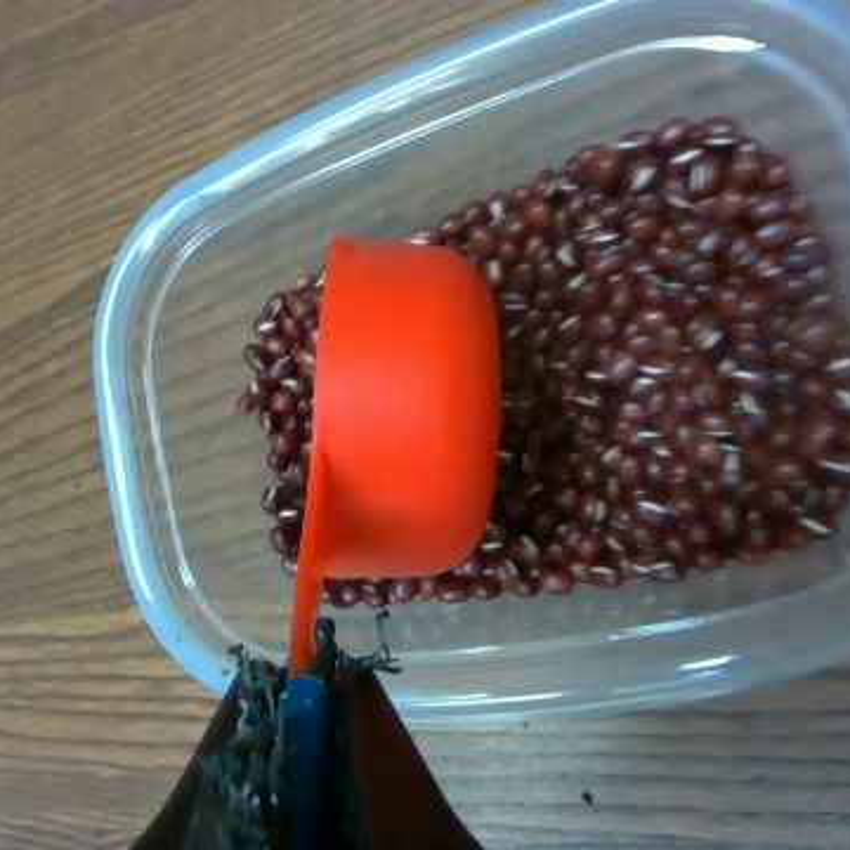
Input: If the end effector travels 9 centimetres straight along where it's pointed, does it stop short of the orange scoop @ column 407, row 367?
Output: no
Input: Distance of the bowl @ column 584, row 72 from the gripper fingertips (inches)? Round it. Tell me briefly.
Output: Right now, the bowl @ column 584, row 72 is 5 inches from the gripper tips.
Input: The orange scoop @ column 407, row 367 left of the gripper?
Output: no
